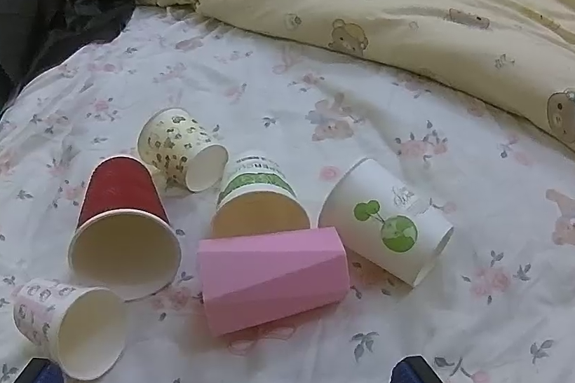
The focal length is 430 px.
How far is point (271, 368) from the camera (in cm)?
28.2
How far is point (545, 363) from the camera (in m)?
0.215
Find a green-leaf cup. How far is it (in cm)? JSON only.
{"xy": [259, 197], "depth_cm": 31.3}
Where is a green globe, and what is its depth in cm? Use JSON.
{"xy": [390, 228], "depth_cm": 27.3}
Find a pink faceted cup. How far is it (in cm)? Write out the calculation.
Location: (272, 279)
Endpoints: (200, 290), (348, 262)
Span in the image = √((348 − 200)² + (290 − 262)²) = 151 px
True span ≈ 9.8 cm
Distance from the camera = focal length × true span ÷ span in the image = 430 × 9.8 ÷ 151 = 27.9 cm
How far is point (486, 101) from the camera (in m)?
0.375
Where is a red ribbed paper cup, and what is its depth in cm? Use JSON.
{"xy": [124, 225], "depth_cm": 31.2}
